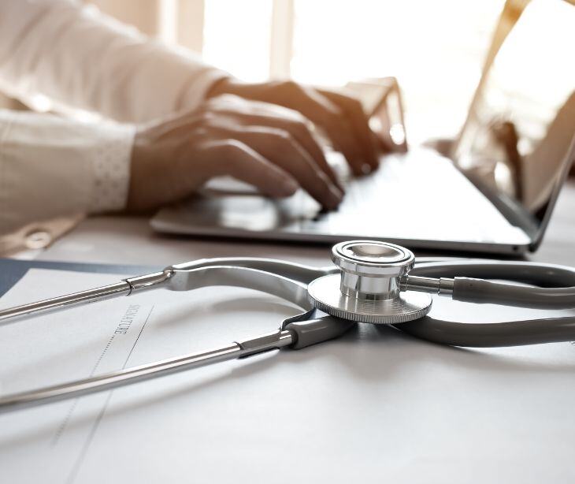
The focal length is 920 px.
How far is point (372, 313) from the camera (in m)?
0.341
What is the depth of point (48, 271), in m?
0.390
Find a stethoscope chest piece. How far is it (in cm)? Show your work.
Location: (369, 284)
Edge pixels: (312, 281), (430, 295)
Size in pixels = sqrt((430 - 312)^2 + (295 - 281)^2) = 119 px
Physical size ≈ 4.5 cm
Depth = focal length * physical size / size in pixels = 920 * 4.5 / 119 = 34.8 cm
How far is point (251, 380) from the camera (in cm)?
32.4
